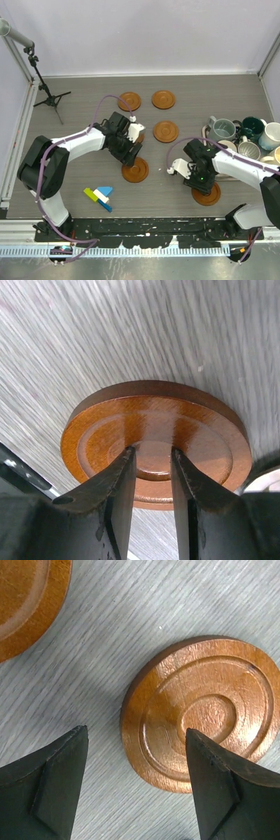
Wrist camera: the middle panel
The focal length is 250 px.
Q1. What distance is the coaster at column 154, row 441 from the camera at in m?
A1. Approx. 0.137 meters

